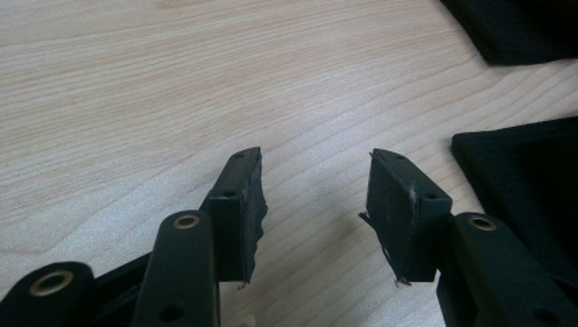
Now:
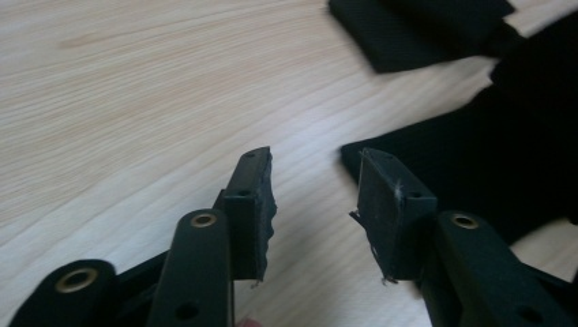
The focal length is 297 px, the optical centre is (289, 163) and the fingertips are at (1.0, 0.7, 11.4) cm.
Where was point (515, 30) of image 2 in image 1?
out of view
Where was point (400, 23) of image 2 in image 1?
[518, 11]
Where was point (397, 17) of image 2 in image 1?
[515, 3]
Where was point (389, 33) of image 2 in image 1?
[507, 21]
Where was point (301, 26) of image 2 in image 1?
[405, 6]
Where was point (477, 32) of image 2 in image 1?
out of view
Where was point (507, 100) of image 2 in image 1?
out of view
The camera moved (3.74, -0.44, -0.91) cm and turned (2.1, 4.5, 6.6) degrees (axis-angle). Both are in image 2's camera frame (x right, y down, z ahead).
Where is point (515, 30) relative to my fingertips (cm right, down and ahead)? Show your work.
In image 1: out of view, so can't triangulate
Depth: about 20.3 cm
Right of the camera: about 15.7 cm
Down from the camera: about -9.2 cm
Offset = (right, down, depth) - fingertips = (15.7, -9.2, 20.3) - (1.0, 0.7, 11.4) = (14.7, -9.9, 8.9) cm
Would closing now pinch that exact spot? no
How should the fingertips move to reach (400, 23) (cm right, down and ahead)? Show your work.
In image 1: (518, 11)
Lens distortion: small
Without the rotation = (518, 11) rotated by (-2.1, -4.5, -6.6) degrees = (463, 10)
Shift in x = 463 - 400 = 63 px
Pixels from centre = 463 - 289 = 174 px
Depth = (focal length * move right - pixels from centre * move ahead) / shift = (297 * 3.74 - 174 * (-0.91)) / 63 = (1110.78 - (-158.34)) / 63 = 1269.12 / 63 = 20.1 cm
Right of the camera = (x - centre x) * depth / focal length = (400 - 289) * 20.1 / 297 = 7.5 cm
Down from the camera = (y - centre y) * depth / focal length = (23 - 163) * 20.1 / 297 = -9.5 cm
Offset = (right, down, depth) - fingertips = (7.5, -9.5, 20.1) - (1.0, 0.7, 11.4) = (6.5, -10.2, 8.7) cm
Would closing now pinch that exact spot? no
